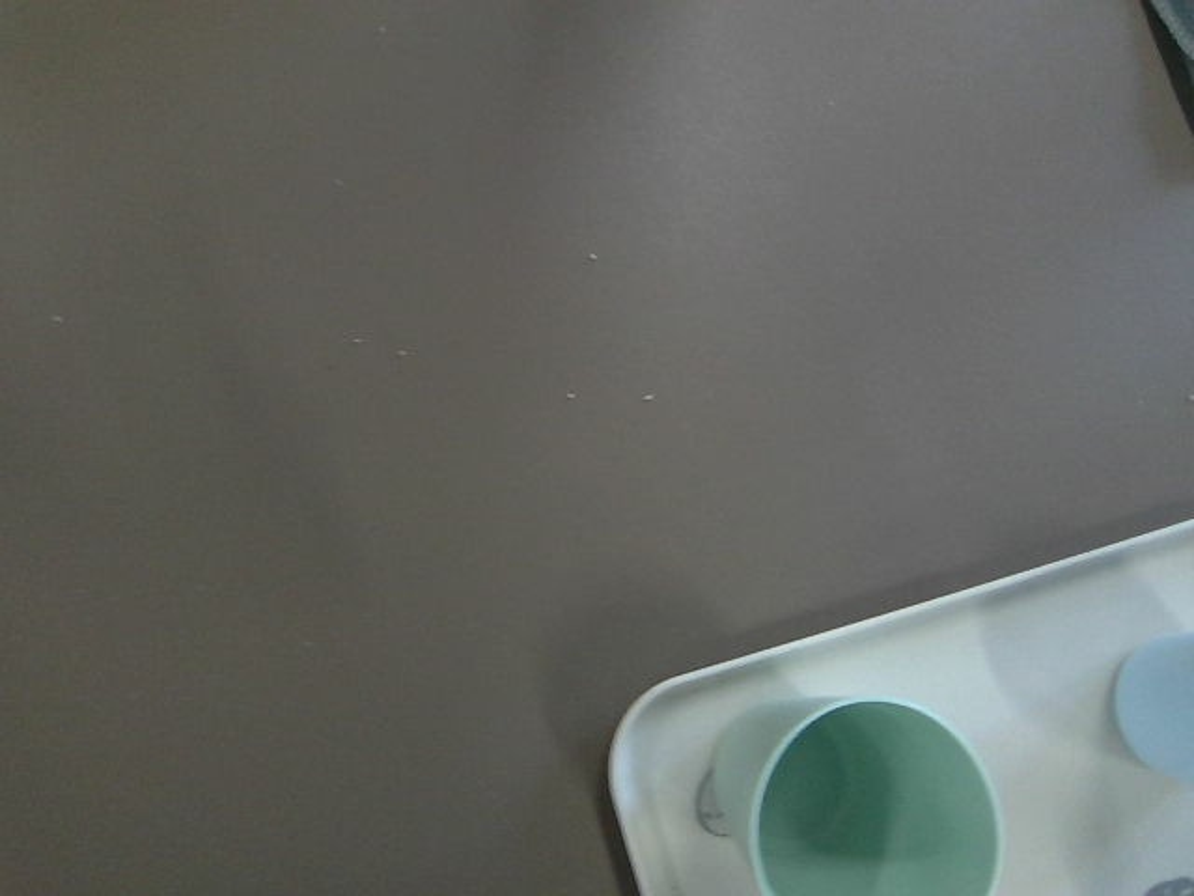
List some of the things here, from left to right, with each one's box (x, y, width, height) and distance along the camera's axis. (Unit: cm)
white tray: [610, 521, 584, 375]; 34.5 cm
light green cup: [713, 698, 289, 198]; 32.0 cm
light blue cup: [1114, 633, 80, 151]; 34.6 cm

